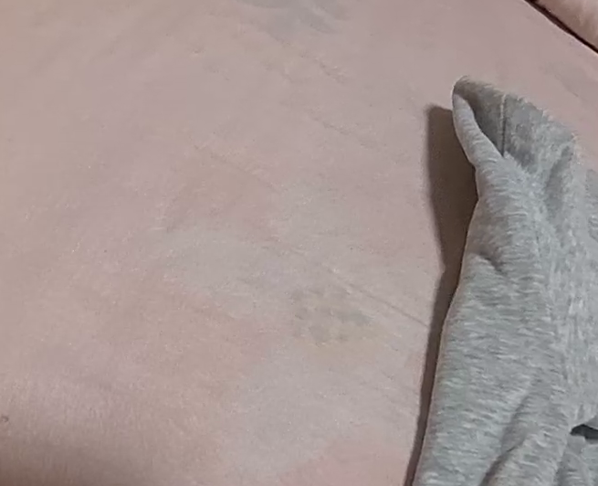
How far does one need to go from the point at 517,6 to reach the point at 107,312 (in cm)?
52.9

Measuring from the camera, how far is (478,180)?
0.260 m

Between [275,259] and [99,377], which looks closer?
[99,377]

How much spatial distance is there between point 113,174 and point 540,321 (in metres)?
0.188

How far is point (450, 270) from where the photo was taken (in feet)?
0.860

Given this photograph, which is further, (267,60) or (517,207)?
(267,60)

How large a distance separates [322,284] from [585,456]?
13.6 centimetres

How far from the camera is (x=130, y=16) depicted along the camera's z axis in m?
0.298

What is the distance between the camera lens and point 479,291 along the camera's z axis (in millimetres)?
229

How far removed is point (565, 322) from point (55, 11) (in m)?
0.311

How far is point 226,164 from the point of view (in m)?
0.254

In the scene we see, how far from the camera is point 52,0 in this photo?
28.9cm

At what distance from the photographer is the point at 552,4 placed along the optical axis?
546 mm

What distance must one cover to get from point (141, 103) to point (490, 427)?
0.212 metres

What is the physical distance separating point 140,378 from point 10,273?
0.065 m

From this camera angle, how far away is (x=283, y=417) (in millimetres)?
191

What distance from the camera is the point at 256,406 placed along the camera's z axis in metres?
0.190

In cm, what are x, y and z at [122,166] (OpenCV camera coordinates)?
(-7.6, -3.5, 23.4)

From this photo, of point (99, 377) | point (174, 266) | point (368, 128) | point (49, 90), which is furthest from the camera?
point (368, 128)

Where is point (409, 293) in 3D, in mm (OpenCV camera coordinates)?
(49, 22, 245)

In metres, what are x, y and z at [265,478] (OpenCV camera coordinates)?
(-0.013, 0.077, 0.175)

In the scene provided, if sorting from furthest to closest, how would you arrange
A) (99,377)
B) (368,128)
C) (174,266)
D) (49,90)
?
(368,128) → (49,90) → (174,266) → (99,377)
